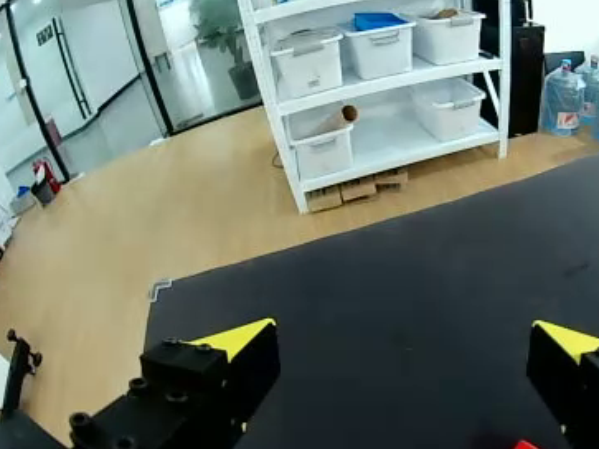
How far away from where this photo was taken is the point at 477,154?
1.68 metres

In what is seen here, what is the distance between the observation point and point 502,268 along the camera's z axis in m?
0.34

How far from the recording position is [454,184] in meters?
1.56

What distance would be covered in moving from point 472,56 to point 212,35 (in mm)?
2176

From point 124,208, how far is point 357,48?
1.90m

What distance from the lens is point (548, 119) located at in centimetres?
160.0

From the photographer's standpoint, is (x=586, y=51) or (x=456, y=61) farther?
(x=586, y=51)

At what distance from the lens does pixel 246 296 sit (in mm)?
430

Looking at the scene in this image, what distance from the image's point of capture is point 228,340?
10.1cm

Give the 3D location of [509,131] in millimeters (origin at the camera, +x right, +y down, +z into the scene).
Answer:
(1170, -534, 1660)

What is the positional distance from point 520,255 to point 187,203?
6.542ft

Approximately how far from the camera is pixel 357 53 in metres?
1.27

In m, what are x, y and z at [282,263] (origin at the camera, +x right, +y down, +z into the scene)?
(-0.023, 0.050, 0.456)

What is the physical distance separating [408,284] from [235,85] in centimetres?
291.4

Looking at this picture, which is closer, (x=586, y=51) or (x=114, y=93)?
(x=586, y=51)

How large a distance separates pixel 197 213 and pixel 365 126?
1.08 meters

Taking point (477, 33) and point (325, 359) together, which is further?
point (477, 33)

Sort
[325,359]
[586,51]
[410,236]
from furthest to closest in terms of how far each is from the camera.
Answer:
[586,51], [410,236], [325,359]

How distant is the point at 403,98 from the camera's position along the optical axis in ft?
5.96

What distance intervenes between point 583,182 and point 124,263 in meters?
2.04

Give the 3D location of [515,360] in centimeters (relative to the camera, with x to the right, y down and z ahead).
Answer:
(19.2, 13.5, 26.2)

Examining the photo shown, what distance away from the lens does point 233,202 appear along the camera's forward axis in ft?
6.41

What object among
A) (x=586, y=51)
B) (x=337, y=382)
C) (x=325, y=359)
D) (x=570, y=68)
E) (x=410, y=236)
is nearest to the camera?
(x=337, y=382)
